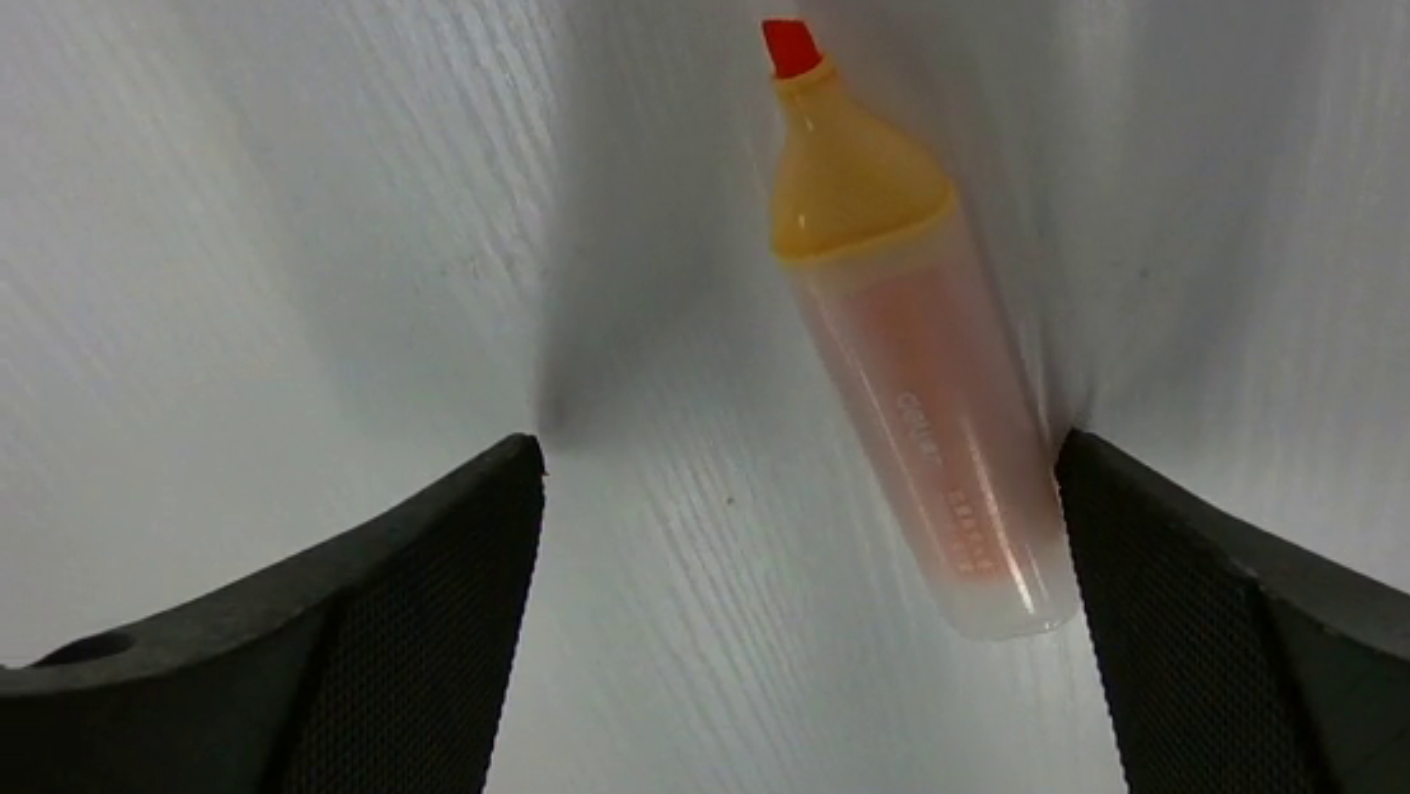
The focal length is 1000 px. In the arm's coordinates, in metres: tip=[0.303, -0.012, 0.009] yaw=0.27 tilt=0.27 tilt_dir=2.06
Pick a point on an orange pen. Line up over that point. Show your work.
Orange pen: at (874, 240)
Going straight down, the gripper lands at: (798, 445)
Offset right in the image ~ 0.010 m
Offset up in the image ~ 0.042 m
Image right, in the arm's axes = (cos(yaw), sin(yaw)) = (cos(0.27), sin(0.27)) = (0.964, 0.267)
Image up, in the arm's axes = (-sin(yaw), cos(yaw)) = (-0.267, 0.964)
Move = offset right * image right + offset up * image up = 0.010 * (0.964, 0.267) + 0.042 * (-0.267, 0.964) = (-0.002, 0.043) m
Target = tip + move = (0.303, -0.012) + (-0.002, 0.043) = (0.301, 0.031) m
Distance to move = sqrt((-0.002)**2 + 0.043**2) = 0.043 m
Already lined up (within 0.02 m)? 0.043 >= 0.02, so no
